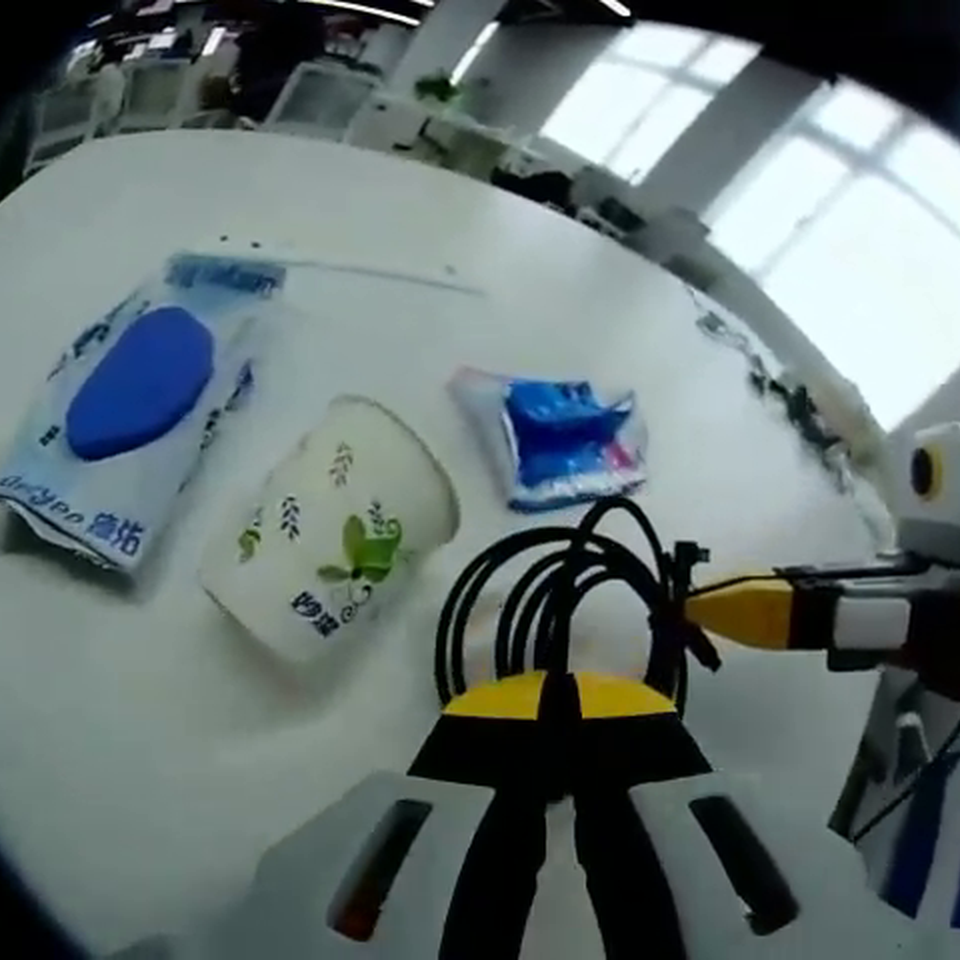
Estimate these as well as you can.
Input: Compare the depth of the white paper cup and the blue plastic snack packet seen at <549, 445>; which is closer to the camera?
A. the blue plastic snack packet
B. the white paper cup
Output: B
